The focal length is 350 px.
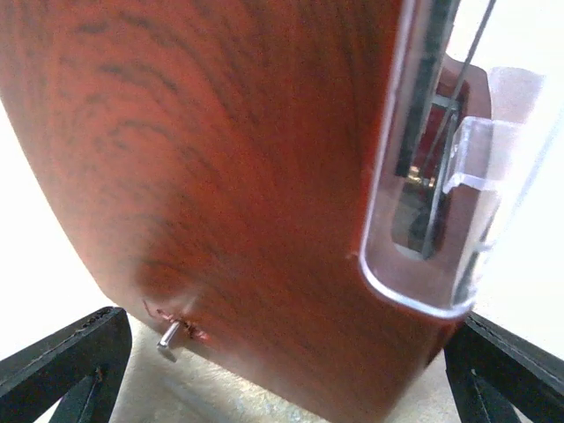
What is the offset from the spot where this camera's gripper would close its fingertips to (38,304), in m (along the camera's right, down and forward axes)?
(-0.080, -0.002, 0.016)

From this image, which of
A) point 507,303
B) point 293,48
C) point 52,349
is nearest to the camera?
point 293,48

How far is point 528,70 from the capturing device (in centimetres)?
22.0

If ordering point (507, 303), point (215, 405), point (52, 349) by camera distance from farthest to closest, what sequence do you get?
point (507, 303), point (215, 405), point (52, 349)

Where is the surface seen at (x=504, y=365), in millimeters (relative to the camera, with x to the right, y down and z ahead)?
(45, 31, 69)

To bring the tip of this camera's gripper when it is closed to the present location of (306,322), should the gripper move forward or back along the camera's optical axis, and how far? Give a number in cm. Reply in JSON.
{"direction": "back", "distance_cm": 3.6}

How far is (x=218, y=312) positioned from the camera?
0.240 feet

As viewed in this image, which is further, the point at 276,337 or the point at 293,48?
the point at 276,337

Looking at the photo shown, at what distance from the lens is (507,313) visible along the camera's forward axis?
0.393 feet

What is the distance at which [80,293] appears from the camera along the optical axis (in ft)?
0.38

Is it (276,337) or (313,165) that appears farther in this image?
(276,337)

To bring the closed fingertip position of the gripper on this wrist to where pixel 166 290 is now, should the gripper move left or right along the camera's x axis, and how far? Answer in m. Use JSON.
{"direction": "left", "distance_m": 0.027}

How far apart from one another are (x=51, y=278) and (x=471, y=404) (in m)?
0.13

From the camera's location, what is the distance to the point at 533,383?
61 millimetres

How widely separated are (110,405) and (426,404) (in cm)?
8.8

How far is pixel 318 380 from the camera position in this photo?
0.07 meters

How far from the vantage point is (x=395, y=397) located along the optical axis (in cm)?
6.6

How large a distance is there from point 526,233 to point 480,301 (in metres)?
0.04

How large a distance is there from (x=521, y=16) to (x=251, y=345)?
338mm

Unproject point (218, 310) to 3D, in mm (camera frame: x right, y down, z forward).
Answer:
(-14, 21, 73)

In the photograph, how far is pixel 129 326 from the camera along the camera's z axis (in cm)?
10.0

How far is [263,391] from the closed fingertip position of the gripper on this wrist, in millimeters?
21

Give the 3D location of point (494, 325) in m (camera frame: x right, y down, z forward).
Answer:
(0.050, 0.027, 0.080)

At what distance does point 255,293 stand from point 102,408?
0.186ft

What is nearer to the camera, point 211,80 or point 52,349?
point 211,80

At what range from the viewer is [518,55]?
9.23 inches
